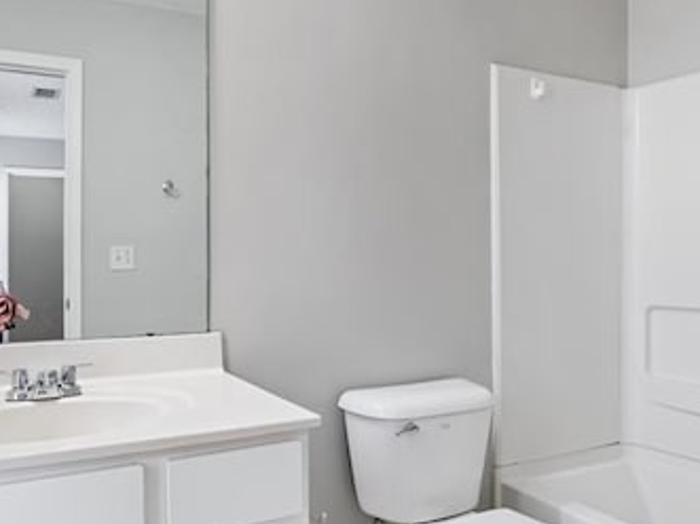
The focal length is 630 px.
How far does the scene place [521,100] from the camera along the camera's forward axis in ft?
7.37

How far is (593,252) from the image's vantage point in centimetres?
246

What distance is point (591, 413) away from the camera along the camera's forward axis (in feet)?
8.02

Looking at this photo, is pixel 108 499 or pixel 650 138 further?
pixel 650 138

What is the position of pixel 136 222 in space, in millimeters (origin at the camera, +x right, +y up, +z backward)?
(-556, 101, -1561)

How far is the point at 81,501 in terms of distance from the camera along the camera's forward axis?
3.22 feet

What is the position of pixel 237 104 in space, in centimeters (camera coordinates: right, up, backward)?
(-31, 43, -168)

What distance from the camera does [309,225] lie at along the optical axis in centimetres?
181

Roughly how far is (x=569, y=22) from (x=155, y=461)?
2130 millimetres

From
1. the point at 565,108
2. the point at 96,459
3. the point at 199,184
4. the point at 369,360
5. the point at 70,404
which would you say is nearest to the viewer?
the point at 96,459

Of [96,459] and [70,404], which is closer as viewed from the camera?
[96,459]

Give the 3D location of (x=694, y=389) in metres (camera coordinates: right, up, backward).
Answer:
(1.17, -0.44, -2.36)

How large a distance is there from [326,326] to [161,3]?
3.25ft

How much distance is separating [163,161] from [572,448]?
1763mm

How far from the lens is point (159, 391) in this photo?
1.41m

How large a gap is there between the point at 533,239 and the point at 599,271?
36 centimetres

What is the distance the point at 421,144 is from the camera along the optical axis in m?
2.02

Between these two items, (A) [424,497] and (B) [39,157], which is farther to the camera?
(A) [424,497]

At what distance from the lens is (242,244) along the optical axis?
1.69 meters

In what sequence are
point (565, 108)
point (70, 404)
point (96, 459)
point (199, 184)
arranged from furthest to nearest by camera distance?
point (565, 108) → point (199, 184) → point (70, 404) → point (96, 459)

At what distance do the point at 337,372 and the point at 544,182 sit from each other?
3.41 feet

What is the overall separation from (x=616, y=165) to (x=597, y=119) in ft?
0.66

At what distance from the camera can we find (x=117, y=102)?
1540 millimetres
